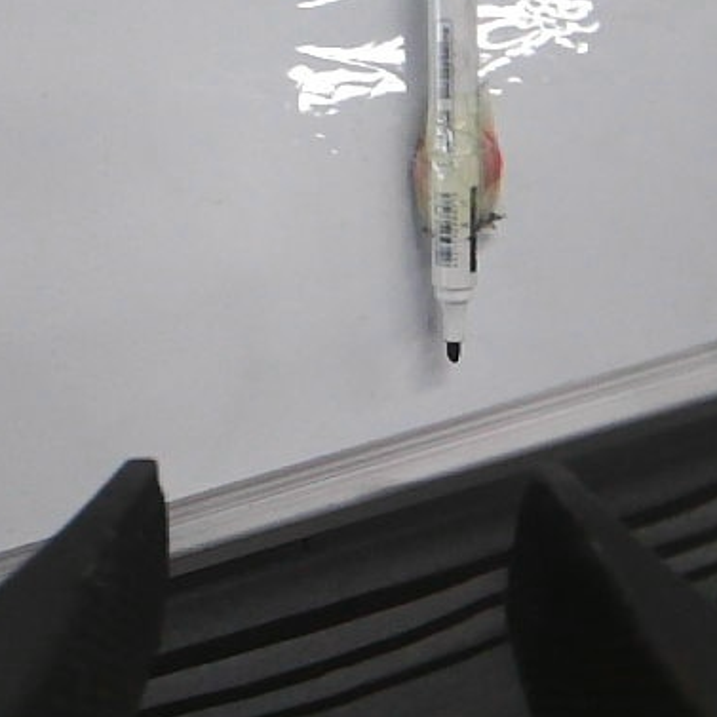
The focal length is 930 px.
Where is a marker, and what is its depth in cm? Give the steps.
Location: (451, 128)
Endpoints: (426, 140), (480, 140)
Span in the image = 480 − 426 = 54 px
Actual span ≈ 1.7 cm
Distance = focal length × actual span / span in the image = 930 × 1.7 / 54 = 29.3 cm
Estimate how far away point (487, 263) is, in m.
0.322
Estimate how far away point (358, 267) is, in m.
0.316
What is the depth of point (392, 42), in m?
0.305
